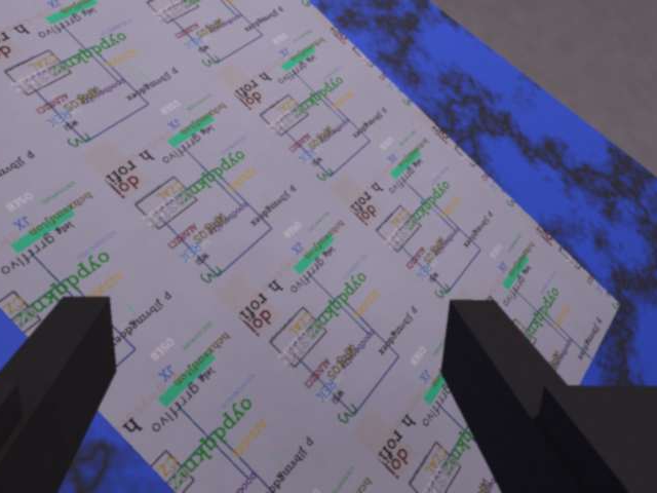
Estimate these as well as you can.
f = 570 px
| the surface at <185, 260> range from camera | 21.3 centimetres |
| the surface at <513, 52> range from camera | 181.3 centimetres |
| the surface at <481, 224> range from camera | 28.2 centimetres |
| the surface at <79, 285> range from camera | 19.3 centimetres |
